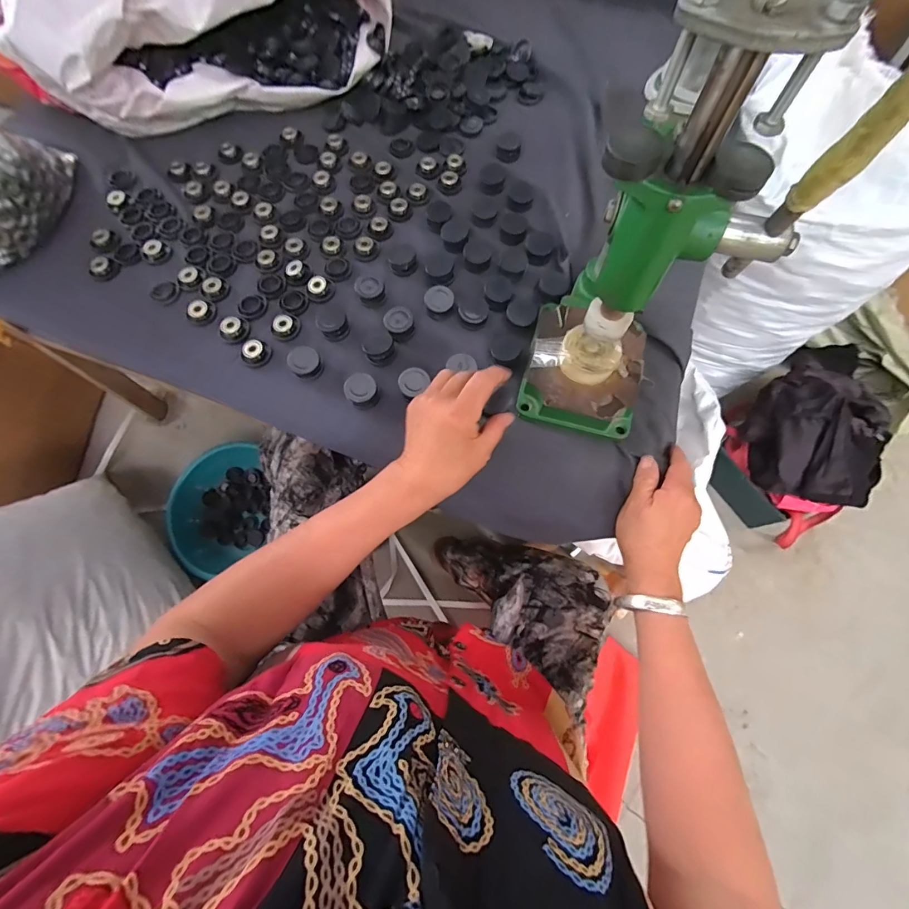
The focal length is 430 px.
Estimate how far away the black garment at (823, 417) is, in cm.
78.3
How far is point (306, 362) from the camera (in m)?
0.450
